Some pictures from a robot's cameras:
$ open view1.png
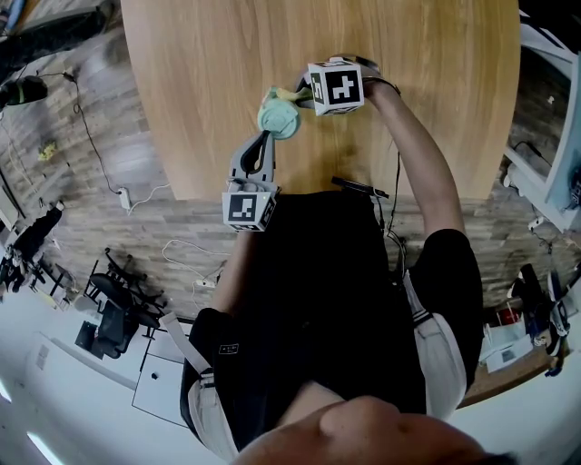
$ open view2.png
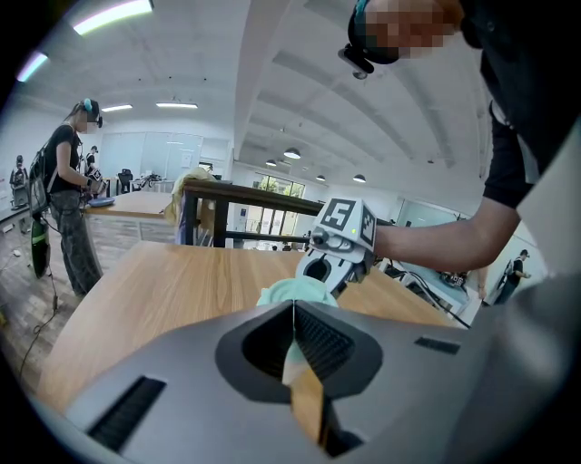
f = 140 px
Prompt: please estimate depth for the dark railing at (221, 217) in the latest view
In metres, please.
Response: 0.61

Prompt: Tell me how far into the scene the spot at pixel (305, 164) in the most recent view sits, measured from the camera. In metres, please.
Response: 6.29

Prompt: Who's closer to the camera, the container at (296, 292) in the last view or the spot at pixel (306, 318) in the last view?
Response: spot at pixel (306, 318) in the last view

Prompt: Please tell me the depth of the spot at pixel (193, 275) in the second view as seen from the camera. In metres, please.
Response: 0.35

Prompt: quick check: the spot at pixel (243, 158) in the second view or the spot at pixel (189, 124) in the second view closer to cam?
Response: spot at pixel (189, 124) in the second view

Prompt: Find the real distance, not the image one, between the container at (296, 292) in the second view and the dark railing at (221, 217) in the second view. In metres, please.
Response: 0.59

